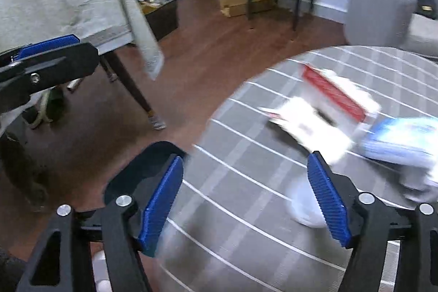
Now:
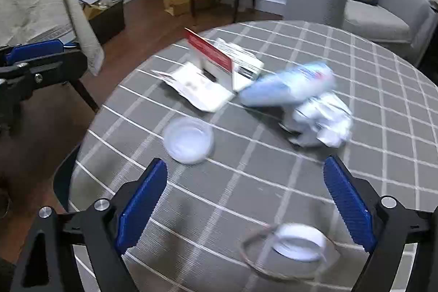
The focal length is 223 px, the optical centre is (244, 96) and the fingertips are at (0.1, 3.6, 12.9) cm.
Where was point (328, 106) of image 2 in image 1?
out of view
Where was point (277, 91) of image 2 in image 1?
[413, 153]
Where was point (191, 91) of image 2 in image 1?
[306, 137]
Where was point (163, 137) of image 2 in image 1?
[286, 196]
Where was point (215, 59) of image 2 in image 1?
[339, 103]
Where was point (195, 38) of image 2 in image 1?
[315, 75]
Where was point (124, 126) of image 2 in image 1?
[231, 178]
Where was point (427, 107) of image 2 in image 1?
out of view
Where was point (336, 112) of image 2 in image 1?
out of view
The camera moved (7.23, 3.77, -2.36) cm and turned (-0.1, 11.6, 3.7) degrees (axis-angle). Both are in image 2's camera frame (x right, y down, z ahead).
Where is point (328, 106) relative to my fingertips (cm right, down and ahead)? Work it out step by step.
Same point in image 1: out of view, so can't triangulate
Depth: about 16.0 cm
Right of the camera: about 6.3 cm
Down from the camera: about 0.7 cm
From the fingertips = (right, down, depth) - fingertips = (6.3, 0.7, 16.0) - (0.1, 3.6, 12.9) = (6.2, -2.9, 3.1) cm
Between the fingers? no
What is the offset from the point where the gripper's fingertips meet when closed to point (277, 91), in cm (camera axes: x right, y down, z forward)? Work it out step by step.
Same point in image 1: (413, 153)
Lens distortion: too large to triangulate
Depth: about 16.3 cm
Right of the camera = (x - centre x) * depth / focal length = (277 - 244) * 16.3 / 223 = 2.4 cm
Down from the camera = (y - centre y) * depth / focal length = (91 - 96) * 16.3 / 223 = -0.4 cm
From the fingertips = (right, down, depth) - fingertips = (2.4, -0.4, 16.3) - (0.1, 3.6, 12.9) = (2.3, -4.0, 3.4) cm
Between the fingers? no
